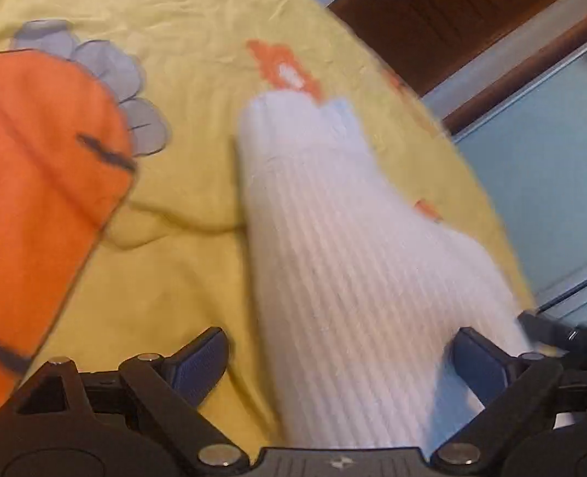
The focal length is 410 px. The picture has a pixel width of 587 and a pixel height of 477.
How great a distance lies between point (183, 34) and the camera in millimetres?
253

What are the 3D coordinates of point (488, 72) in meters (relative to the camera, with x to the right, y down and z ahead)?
(1.213, -1.065, 2.230)

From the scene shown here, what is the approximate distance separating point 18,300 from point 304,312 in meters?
0.094

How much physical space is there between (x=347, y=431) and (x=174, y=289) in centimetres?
7.7

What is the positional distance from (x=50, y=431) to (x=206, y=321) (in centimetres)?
8.6

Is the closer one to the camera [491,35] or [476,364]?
[476,364]

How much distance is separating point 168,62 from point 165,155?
81 millimetres

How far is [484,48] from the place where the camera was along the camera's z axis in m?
2.258

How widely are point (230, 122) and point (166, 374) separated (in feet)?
0.549

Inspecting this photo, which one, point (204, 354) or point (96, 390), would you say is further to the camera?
point (204, 354)

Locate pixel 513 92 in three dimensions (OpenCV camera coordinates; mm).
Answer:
(804, -547, 1286)

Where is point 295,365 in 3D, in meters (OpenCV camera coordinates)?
(0.000, 0.042, 0.133)

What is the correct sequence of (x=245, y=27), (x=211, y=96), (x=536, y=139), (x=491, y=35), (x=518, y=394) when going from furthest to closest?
(x=491, y=35)
(x=536, y=139)
(x=245, y=27)
(x=211, y=96)
(x=518, y=394)

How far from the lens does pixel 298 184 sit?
0.594 feet

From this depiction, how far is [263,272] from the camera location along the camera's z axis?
0.161m

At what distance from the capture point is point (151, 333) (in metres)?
0.126

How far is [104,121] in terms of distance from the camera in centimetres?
15.5

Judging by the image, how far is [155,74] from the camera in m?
0.197

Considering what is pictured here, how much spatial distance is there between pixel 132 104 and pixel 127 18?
9.0 centimetres

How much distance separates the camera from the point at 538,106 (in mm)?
1199

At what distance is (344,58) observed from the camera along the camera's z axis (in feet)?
1.709

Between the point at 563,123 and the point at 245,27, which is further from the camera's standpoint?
the point at 563,123

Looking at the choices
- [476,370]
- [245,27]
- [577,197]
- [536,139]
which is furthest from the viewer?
[536,139]
